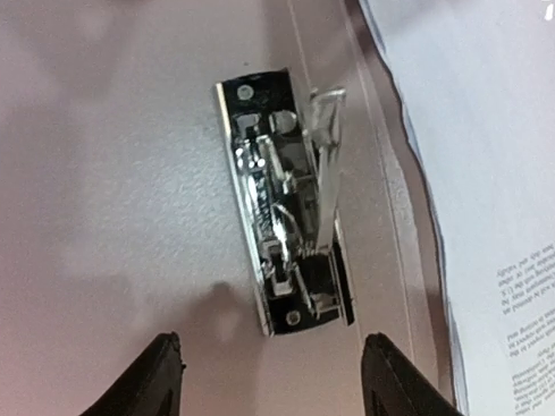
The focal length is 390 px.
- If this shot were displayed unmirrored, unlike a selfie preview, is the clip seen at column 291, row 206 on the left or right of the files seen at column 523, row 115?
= left
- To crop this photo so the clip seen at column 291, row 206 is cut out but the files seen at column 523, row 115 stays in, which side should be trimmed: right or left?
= left
